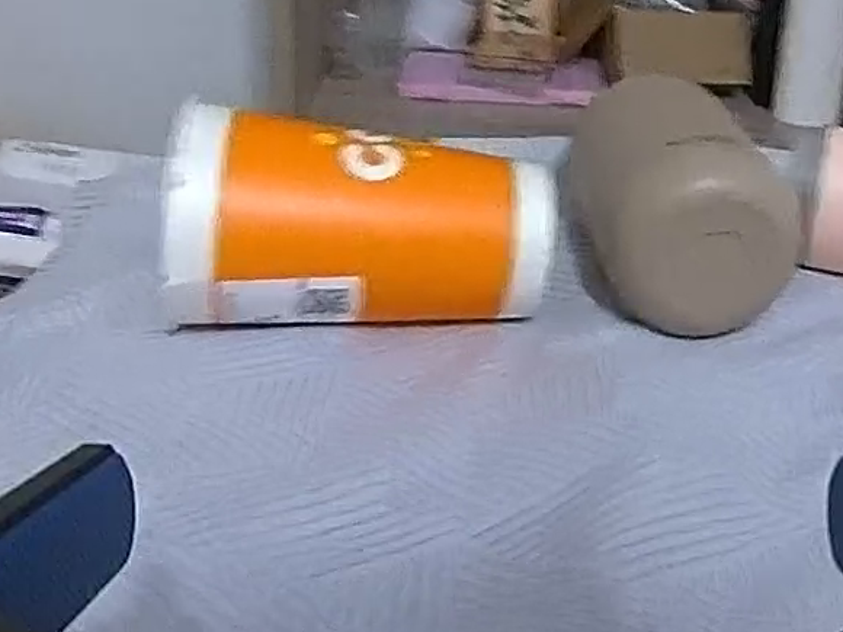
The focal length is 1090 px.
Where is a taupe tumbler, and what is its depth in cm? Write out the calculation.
Pixel: (691, 230)
Edges: (594, 283), (753, 140)
Apparent size = √((753 - 594)² + (283 - 140)²) = 214 px
Physical size ≈ 8.2 cm
Distance from the camera = focal length × physical size / apparent size = 1090 × 8.2 / 214 = 41.8 cm
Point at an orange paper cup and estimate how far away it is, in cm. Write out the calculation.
Pixel: (356, 237)
Edges: (160, 216), (557, 216)
Apparent size = 557 - 160 = 397 px
Physical size ≈ 14.2 cm
Distance from the camera = focal length × physical size / apparent size = 1090 × 14.2 / 397 = 39.0 cm
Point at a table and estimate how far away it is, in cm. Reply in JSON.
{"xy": [458, 440], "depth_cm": 34.6}
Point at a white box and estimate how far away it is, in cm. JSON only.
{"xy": [22, 215], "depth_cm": 99.6}
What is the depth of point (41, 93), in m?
1.275
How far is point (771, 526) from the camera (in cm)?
30.6
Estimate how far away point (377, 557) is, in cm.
29.1
